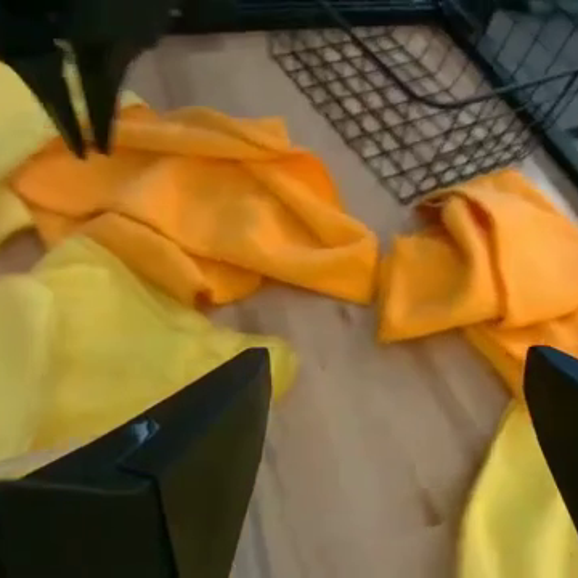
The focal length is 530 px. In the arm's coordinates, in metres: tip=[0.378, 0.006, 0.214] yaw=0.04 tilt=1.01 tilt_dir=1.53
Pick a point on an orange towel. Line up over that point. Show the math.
Orange towel: at (209, 201)
Going straight down, the gripper lands at: (330, 564)
Offset right in the picture ≈ -0.105 m
Offset up in the picture ≈ 0.243 m
Picture right, in the arm's axes = (cos(yaw), sin(yaw)) = (cos(0.04), sin(0.04)) = (0.999, 0.040)
Picture up, in the arm's axes = (-sin(yaw), cos(yaw)) = (-0.040, 0.999)
Move = offset right × picture right + offset up × picture up = -0.105 × (0.999, 0.040) + 0.243 × (-0.040, 0.999) = (-0.115, 0.239) m
Target = tip + move = (0.378, 0.006) + (-0.115, 0.239) = (0.263, 0.245) m
Distance to move = √((-0.115)² + 0.239²) = 0.265 m
Already lined up (within 0.02 m)? 0.265 ≥ 0.02, so no
